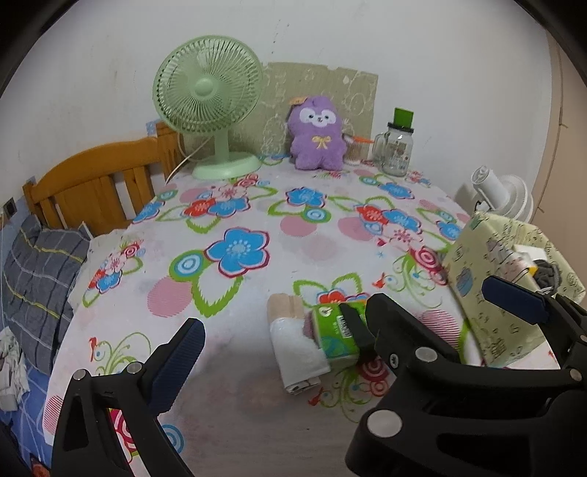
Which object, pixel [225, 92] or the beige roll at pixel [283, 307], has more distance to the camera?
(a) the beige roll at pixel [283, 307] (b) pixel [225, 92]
(b)
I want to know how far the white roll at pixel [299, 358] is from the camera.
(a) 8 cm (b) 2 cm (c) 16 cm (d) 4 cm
(c)
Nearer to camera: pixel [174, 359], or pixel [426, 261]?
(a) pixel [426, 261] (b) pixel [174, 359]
(b)
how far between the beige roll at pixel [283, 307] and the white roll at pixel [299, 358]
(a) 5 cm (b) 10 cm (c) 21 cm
(a)
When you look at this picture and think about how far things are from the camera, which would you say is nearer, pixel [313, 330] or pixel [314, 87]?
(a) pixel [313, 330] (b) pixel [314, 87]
(a)
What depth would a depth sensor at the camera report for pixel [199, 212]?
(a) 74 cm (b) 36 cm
(b)
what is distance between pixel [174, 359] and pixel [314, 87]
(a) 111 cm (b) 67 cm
(b)
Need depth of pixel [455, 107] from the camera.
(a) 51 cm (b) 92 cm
(a)
